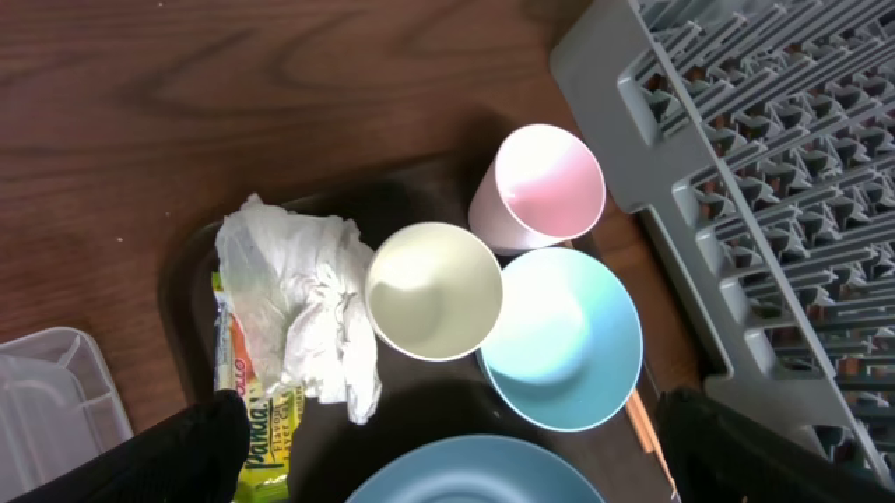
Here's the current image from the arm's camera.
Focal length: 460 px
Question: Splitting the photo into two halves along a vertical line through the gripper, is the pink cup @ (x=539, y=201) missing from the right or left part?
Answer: left

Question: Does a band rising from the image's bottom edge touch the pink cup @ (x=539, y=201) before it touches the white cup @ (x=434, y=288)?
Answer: no

